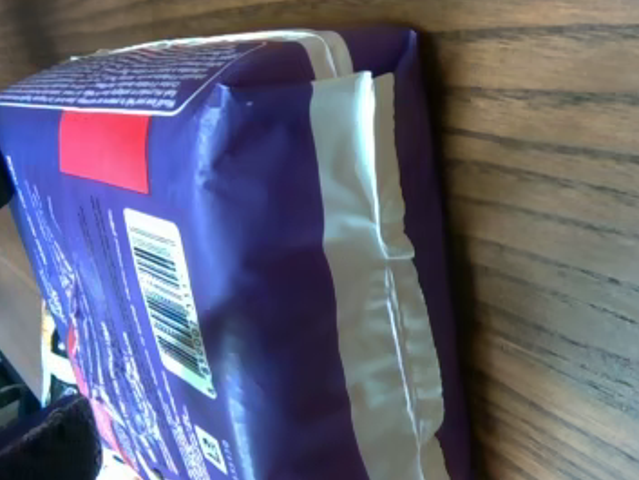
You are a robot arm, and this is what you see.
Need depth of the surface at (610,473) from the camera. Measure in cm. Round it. About 12cm.
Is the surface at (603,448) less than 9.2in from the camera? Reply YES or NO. YES
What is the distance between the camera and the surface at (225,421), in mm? Depth: 106mm.
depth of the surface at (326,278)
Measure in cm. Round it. Its depth is about 10cm.
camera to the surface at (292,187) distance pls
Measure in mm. Maybe 92mm.
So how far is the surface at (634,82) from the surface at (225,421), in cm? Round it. Estimated: 9cm.
